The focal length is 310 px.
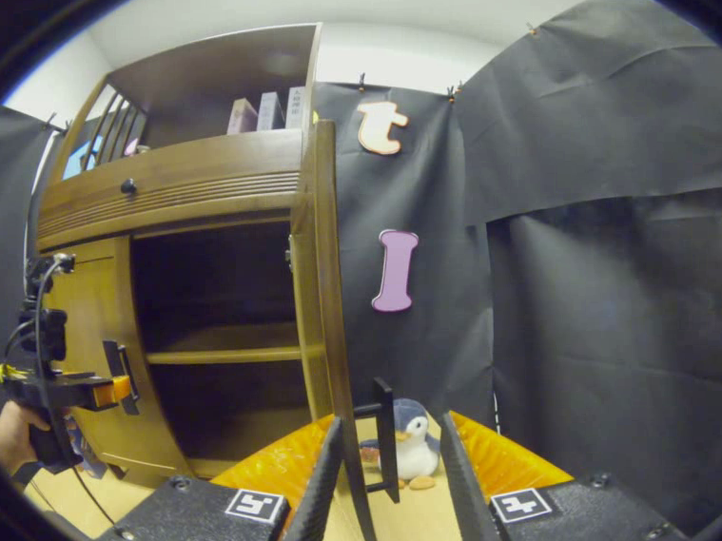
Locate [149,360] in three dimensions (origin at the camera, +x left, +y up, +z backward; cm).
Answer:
(12.8, -5.6, -14.1)

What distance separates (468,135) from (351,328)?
1.174 feet

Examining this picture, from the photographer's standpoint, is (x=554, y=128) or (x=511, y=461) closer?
(x=511, y=461)

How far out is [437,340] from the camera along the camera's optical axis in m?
0.378

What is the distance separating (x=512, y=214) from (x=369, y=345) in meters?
0.245

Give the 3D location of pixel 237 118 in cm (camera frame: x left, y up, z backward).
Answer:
(11.7, 16.2, -23.2)

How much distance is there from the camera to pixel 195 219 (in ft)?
0.447

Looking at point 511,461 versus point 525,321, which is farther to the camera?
point 525,321

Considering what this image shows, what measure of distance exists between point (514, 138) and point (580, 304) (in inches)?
8.55

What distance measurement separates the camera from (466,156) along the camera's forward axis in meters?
0.400

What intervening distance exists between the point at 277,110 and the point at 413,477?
1.186 feet

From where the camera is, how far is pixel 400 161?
39.5 cm

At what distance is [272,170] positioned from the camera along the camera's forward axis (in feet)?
0.472

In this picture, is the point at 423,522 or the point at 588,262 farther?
the point at 588,262

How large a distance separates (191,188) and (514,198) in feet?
0.971

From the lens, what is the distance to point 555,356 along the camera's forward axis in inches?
9.00

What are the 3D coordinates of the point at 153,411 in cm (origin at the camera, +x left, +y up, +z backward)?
(13.6, -9.5, -13.9)

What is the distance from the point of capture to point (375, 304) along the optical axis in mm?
370

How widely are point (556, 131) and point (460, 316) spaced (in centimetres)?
28.2

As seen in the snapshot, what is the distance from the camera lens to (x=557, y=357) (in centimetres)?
22.5

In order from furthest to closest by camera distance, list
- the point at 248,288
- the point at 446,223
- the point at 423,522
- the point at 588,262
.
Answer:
the point at 446,223 > the point at 248,288 > the point at 588,262 > the point at 423,522

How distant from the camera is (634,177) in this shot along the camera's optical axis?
146mm

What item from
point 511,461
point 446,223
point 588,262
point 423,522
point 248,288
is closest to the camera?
point 511,461
